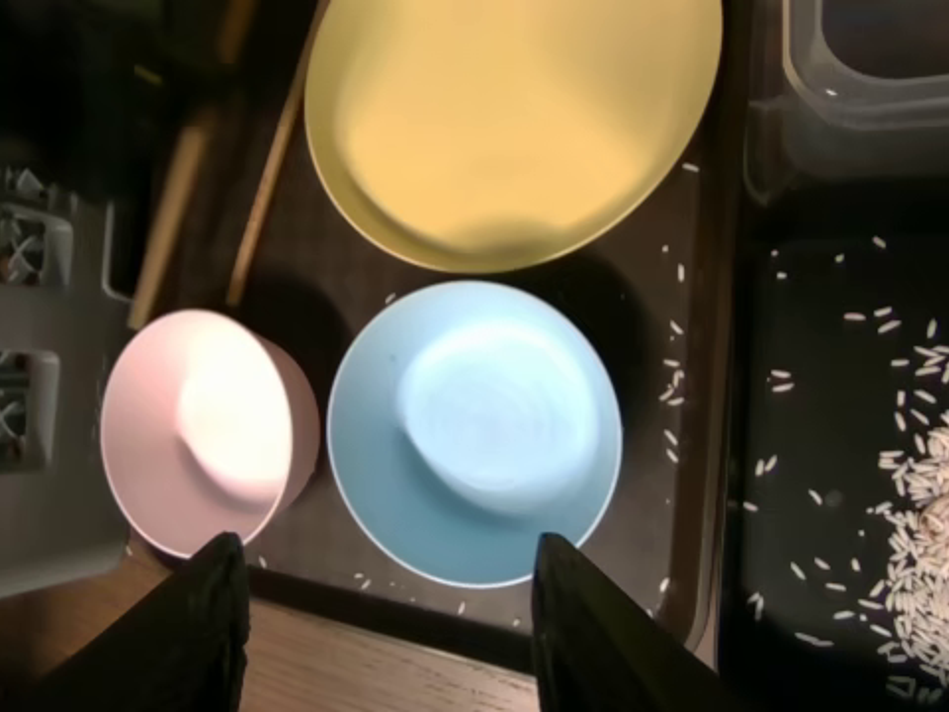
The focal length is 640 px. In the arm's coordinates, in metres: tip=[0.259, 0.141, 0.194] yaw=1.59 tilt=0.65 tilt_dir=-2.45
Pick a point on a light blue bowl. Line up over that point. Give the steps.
Light blue bowl: pixel (473, 426)
Where the gripper would land: (581, 463)
Gap right in the picture ≈ -0.049 m
Gap up in the picture ≈ 0.014 m
Picture right, in the arm's axes = (cos(yaw), sin(yaw)) = (cos(1.59), sin(1.59)) = (-0.019, 1.000)
Picture up, in the arm's axes = (-sin(yaw), cos(yaw)) = (-1.000, -0.019)
Move = gap right × picture right + gap up × picture up = -0.049 × (-0.019, 1.000) + 0.014 × (-1.000, -0.019) = (-0.013, -0.049) m
New position = tip + move = (0.259, 0.141) + (-0.013, -0.049) = (0.246, 0.092) m
Distance to move = √((-0.013)² + (-0.049)²) = 0.051 m
Lined up before moving (within 0.02 m)? 0.051 ≥ 0.02, so no
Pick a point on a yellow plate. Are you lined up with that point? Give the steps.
Yellow plate: pixel (503, 111)
Where the gripper would land: (581, 463)
Gap right in the picture ≈ -0.033 m
Gap up in the picture ≈ 0.160 m
Picture right, in the arm's axes = (cos(yaw), sin(yaw)) = (cos(1.59), sin(1.59)) = (-0.019, 1.000)
Picture up, in the arm's axes = (-sin(yaw), cos(yaw)) = (-1.000, -0.019)
Move = gap right × picture right + gap up × picture up = -0.033 × (-0.019, 1.000) + 0.160 × (-1.000, -0.019) = (-0.159, -0.036) m
New position = tip + move = (0.259, 0.141) + (-0.159, -0.036) = (0.100, 0.105) m
Distance to move = √((-0.159)² + (-0.036)²) = 0.163 m
Lined up (within 0.02 m)? 0.163 ≥ 0.02, so no
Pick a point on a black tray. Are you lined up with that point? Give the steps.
Black tray: pixel (825, 426)
Where the gripper would land: (581, 463)
Gap right in the picture ≈ 0.088 m
Gap up in the picture ≈ 0.017 m
Picture right, in the arm's axes = (cos(yaw), sin(yaw)) = (cos(1.59), sin(1.59)) = (-0.019, 1.000)
Picture up, in the arm's axes = (-sin(yaw), cos(yaw)) = (-1.000, -0.019)
Move = gap right × picture right + gap up × picture up = 0.088 × (-0.019, 1.000) + 0.017 × (-1.000, -0.019) = (-0.019, 0.088) m
New position = tip + move = (0.259, 0.141) + (-0.019, 0.088) = (0.240, 0.229) m
Distance to move = √((-0.019)² + 0.088²) = 0.090 m
Lined up (within 0.02 m)? 0.090 ≥ 0.02, so no
